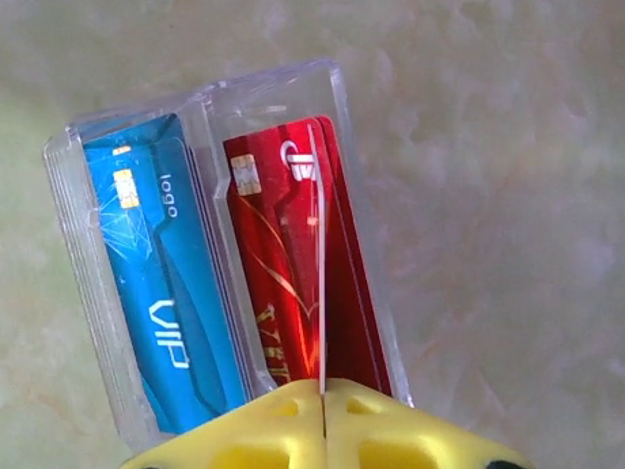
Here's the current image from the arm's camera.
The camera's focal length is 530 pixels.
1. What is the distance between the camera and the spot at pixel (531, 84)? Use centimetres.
20.6 centimetres.
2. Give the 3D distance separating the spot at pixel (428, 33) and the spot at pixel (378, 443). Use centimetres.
16.4 centimetres
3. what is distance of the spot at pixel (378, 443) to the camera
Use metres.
Depth: 0.072 metres.
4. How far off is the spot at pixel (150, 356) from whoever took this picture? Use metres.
Its depth is about 0.160 metres.
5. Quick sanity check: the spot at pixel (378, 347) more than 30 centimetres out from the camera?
No.
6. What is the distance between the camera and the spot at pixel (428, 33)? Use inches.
Approximately 7.7 inches.
